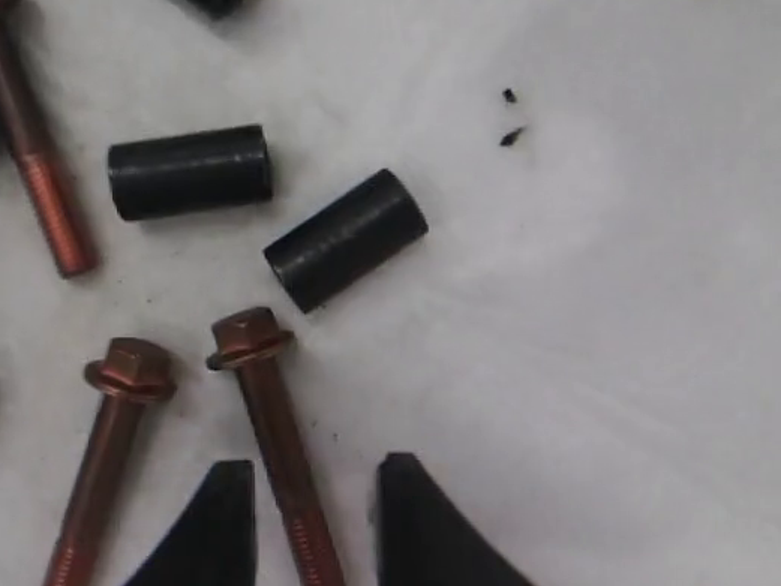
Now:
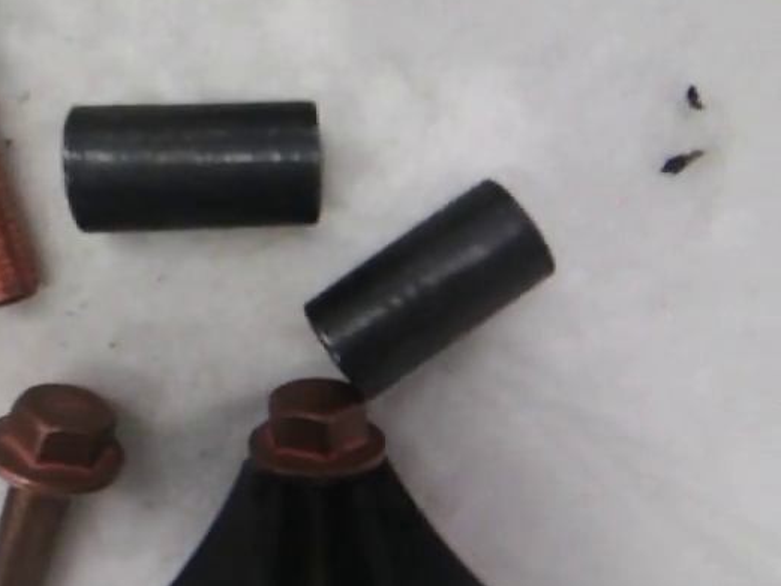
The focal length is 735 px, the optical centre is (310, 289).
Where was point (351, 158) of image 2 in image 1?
[292, 162]
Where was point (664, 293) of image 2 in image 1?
[519, 231]
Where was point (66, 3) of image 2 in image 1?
[104, 86]
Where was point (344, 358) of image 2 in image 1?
[290, 283]
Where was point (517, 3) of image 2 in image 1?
[384, 53]
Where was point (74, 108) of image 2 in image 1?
[112, 146]
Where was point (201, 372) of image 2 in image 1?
[209, 318]
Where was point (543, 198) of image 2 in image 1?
[423, 175]
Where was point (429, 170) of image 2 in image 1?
[344, 164]
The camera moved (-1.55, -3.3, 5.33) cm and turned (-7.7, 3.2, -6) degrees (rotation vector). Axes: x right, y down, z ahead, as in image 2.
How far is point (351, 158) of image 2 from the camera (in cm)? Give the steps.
Match in image 1: (292, 162)
Lens distortion: small
Corrected for the turn = (292, 162) rotated by (7.7, -3.2, 6) degrees = (269, 53)
Shift in y = 53 - 158 = -105 px
Pixels from centre = 53 - 289 = -236 px
Depth = (focal length * move down - pixels from centre * move ahead) / shift = (735 * (-3.3) - (-236) * 5.33) / (-105) = (-2425.5 - (-1257.88)) / (-105) = -1167.62 / (-105) = 11.1 cm
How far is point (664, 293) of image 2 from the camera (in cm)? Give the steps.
Match in image 1: (519, 231)
Lens distortion: small
Corrected for the turn = (519, 231) rotated by (7.7, -3.2, 6) degrees = (489, 152)
Shift in x = 489 - 664 = -175 px
Pixels from centre = 489 - 310 = 179 px
Depth = (focal length * move right - pixels from centre * move ahead) / shift = (735 * (-1.55) - 179 * 5.33) / (-175) = (-1139.25 - 954.07) / (-175) = -2093.32 / (-175) = 12.0 cm
